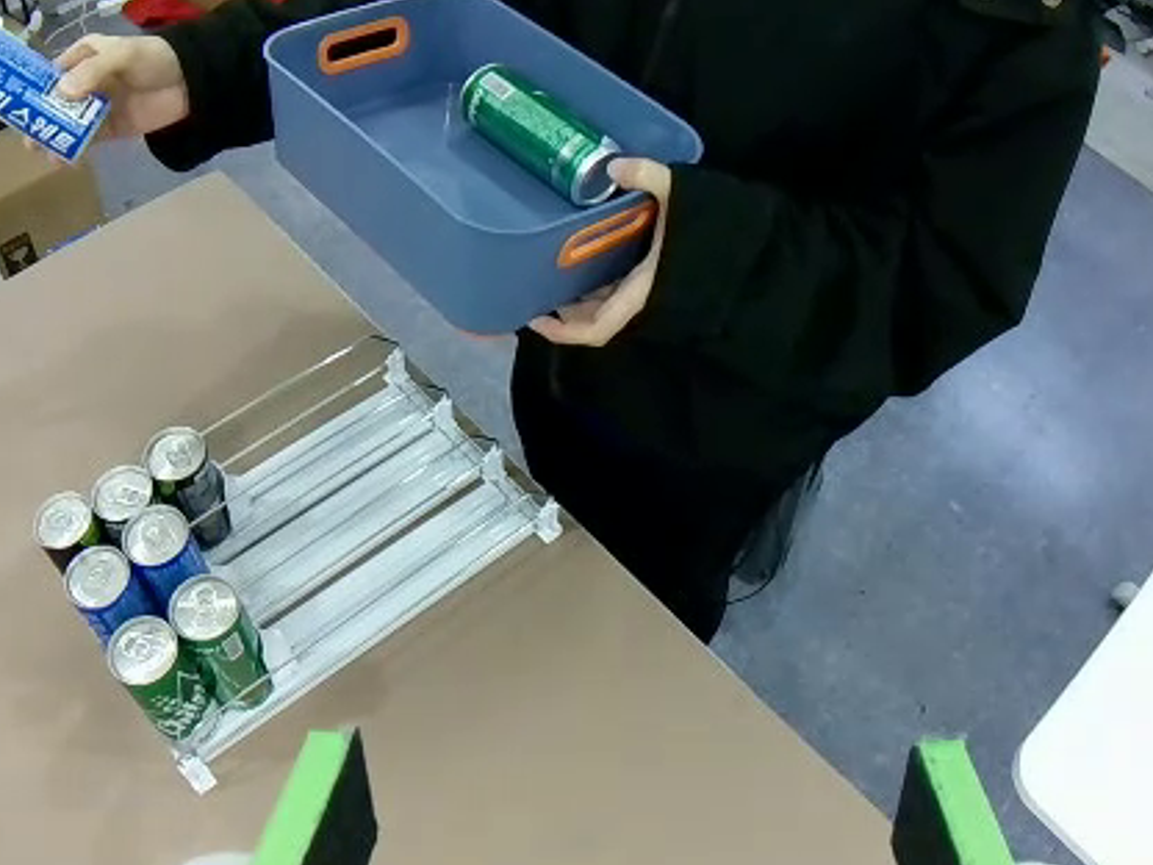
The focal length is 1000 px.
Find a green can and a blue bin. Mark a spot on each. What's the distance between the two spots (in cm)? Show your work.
Green can: pixel (530, 126), depth ≈ 68.2 cm
Blue bin: pixel (500, 250), depth ≈ 56.5 cm
Difference across the image ≈ 12.1 cm
Depth difference = 68.2 − 56.5 = 11.7 cm
Total distance = √(difference across the image² + depth difference²) = √(12.1² + 11.7²) = 16.8 cm
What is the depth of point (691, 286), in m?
0.622
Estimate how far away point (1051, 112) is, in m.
0.595
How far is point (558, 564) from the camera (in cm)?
85.6
